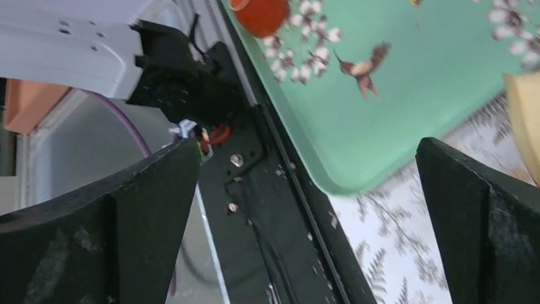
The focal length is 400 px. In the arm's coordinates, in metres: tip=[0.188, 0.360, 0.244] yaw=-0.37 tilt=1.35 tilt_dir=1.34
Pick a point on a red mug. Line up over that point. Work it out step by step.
Red mug: pixel (259, 3)
Where the gripper would land: (458, 217)
Offset right in the image ≈ -0.181 m
Offset up in the image ≈ 0.257 m
Image right, in the arm's axes = (cos(yaw), sin(yaw)) = (cos(-0.37), sin(-0.37)) = (0.932, -0.362)
Image up, in the arm's axes = (-sin(yaw), cos(yaw)) = (0.362, 0.932)
Move = offset right * image right + offset up * image up = -0.181 * (0.932, -0.362) + 0.257 * (0.362, 0.932) = (-0.076, 0.305) m
New position = tip + move = (0.188, 0.360) + (-0.076, 0.305) = (0.112, 0.665) m
Distance to move = sqrt((-0.076)^2 + 0.305^2) = 0.314 m
Lined up already (within 0.02 m)? 0.314 >= 0.02, so no
